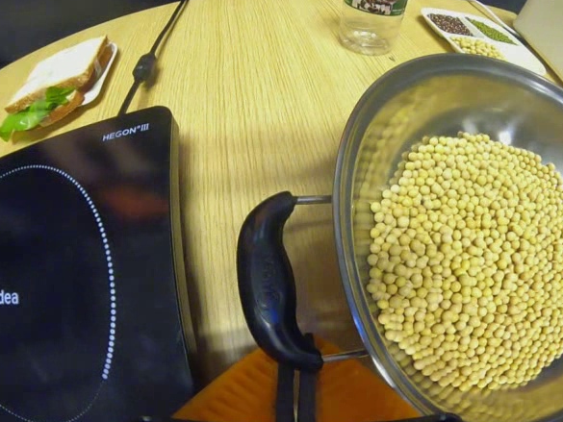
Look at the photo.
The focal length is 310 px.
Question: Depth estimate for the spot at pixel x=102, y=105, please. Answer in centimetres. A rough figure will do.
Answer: 24

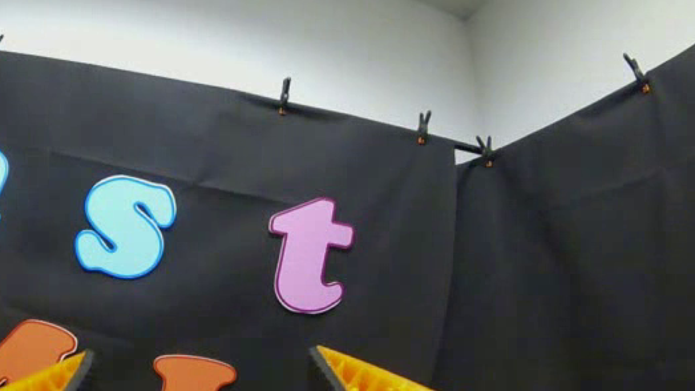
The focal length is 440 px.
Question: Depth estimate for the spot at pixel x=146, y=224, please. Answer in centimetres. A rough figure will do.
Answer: 70

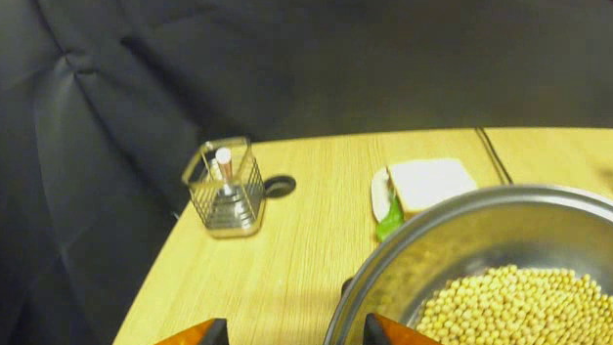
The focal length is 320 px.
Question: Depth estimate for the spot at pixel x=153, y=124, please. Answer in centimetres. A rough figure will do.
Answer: 62

